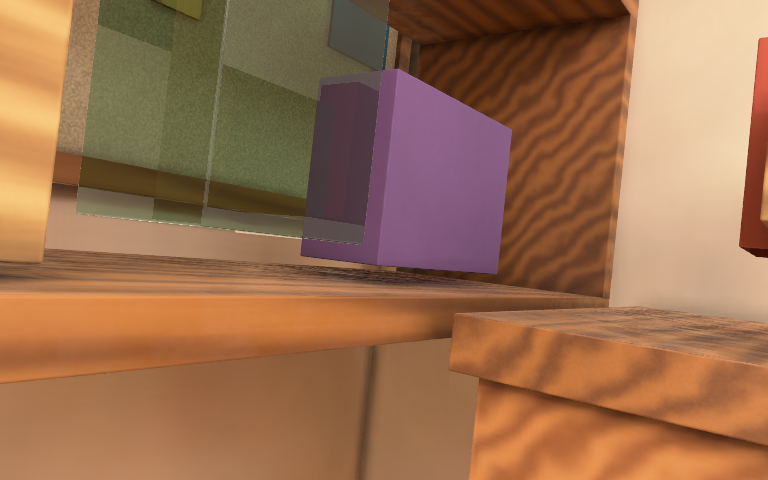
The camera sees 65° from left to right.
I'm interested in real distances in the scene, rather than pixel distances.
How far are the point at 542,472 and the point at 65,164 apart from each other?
0.675 m

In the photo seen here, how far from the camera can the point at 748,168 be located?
0.621 meters

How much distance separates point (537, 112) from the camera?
1.052 metres

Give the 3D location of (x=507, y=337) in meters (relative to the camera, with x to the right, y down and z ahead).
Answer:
(0.100, 0.079, 0.486)

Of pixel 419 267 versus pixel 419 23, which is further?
pixel 419 23

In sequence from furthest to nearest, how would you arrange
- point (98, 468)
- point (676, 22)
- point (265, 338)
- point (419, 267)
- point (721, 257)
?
point (676, 22) → point (721, 257) → point (98, 468) → point (419, 267) → point (265, 338)

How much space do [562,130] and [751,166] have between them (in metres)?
0.425

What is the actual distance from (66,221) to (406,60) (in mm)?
815

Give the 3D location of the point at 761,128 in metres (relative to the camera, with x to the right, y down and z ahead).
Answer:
(0.389, -0.115, 0.617)

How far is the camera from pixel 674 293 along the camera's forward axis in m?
1.027

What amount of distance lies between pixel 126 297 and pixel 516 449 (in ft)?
1.110

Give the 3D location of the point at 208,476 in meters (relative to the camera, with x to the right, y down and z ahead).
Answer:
(-0.306, 0.412, 1.043)

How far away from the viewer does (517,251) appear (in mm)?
1054

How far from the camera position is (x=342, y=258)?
689 millimetres

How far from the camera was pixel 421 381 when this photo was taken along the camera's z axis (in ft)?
4.307

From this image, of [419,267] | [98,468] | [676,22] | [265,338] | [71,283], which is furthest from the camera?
[676,22]

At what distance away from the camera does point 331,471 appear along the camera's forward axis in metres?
1.310

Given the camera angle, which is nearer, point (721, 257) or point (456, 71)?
point (721, 257)

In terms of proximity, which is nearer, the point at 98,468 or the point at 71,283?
the point at 71,283

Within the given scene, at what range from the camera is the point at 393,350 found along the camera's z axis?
1.363 metres

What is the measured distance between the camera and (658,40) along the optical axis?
107.5cm

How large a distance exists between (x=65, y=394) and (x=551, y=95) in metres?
0.893

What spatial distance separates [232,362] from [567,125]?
2.346 ft
